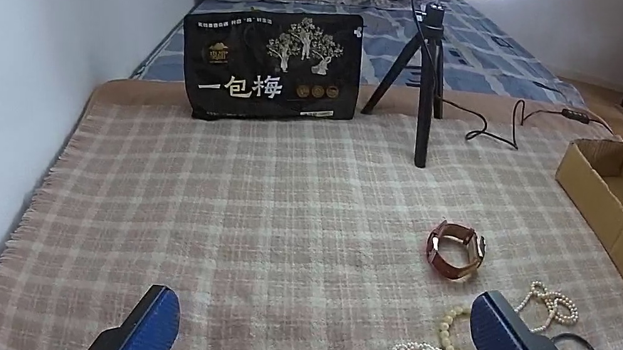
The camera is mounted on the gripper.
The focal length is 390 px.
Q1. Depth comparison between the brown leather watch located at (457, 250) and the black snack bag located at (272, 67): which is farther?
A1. black snack bag

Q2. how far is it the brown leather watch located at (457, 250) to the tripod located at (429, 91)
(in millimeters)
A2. 206

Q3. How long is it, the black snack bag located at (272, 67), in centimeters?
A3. 23.5

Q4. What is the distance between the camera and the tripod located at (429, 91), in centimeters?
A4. 46.3

